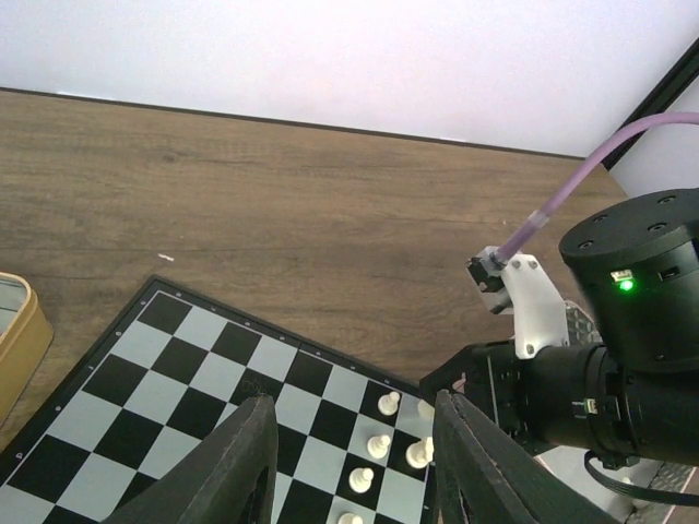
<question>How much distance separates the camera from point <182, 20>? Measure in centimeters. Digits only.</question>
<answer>48.6</answer>
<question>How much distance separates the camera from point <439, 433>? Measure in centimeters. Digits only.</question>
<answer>9.1</answer>
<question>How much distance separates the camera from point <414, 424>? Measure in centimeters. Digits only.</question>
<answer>34.7</answer>
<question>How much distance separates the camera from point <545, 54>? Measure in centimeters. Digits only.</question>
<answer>62.4</answer>
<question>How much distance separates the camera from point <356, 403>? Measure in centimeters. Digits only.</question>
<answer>34.5</answer>
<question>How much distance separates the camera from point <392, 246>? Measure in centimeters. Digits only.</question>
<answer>49.4</answer>
